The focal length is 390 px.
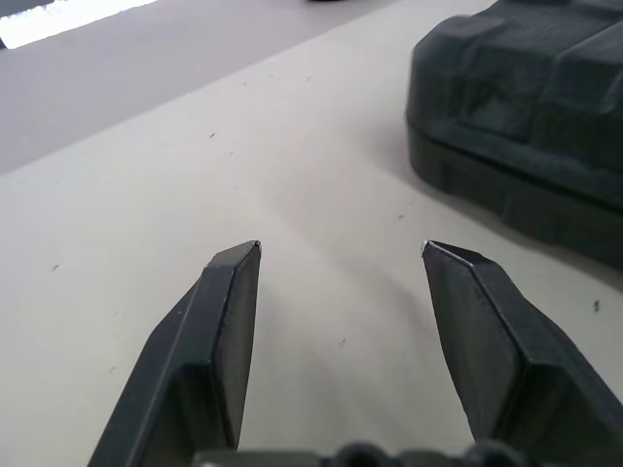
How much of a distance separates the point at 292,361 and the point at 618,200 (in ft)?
0.364

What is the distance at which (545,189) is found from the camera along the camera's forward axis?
129 millimetres

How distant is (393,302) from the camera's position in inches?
5.07

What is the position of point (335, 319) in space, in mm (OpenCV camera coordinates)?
(8, 28, 128)

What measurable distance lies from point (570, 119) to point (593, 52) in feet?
0.065

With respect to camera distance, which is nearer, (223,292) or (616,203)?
(223,292)

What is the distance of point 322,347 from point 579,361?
7.3 cm

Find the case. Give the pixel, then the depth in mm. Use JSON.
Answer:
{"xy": [526, 117], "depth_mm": 129}

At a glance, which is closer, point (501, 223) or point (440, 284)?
point (440, 284)

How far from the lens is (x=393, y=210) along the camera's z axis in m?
0.163

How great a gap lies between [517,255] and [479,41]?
78mm

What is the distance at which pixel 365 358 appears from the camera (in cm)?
11.5

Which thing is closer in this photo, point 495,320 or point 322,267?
point 495,320

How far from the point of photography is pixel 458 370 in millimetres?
81

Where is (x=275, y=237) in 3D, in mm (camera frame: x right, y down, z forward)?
(-15, 1, 160)

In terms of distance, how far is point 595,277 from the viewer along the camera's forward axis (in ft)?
0.410

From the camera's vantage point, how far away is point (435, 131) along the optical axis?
155mm

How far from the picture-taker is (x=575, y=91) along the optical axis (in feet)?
0.380
